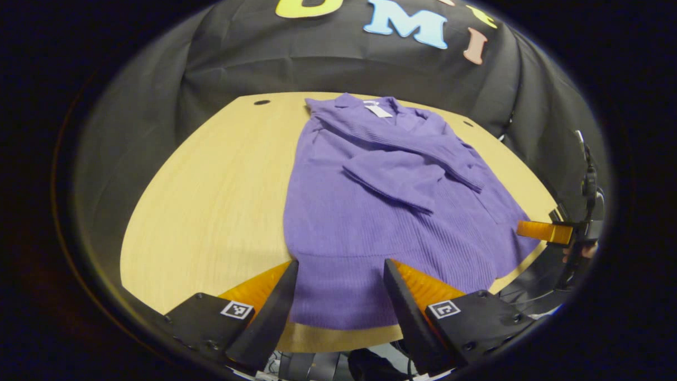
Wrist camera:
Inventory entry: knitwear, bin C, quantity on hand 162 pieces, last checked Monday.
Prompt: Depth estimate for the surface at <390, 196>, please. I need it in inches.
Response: About 8.8 inches

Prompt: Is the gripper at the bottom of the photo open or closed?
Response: It is open.

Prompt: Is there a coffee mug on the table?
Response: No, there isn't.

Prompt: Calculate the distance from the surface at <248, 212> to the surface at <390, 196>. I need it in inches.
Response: About 7.1 inches

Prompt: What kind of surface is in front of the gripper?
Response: It is a light wood-coloured tabletop with dark fabric hanging behind it.

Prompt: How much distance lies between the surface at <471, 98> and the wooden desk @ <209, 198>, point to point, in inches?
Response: About 46.4 inches

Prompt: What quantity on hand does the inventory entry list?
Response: 162 pieces

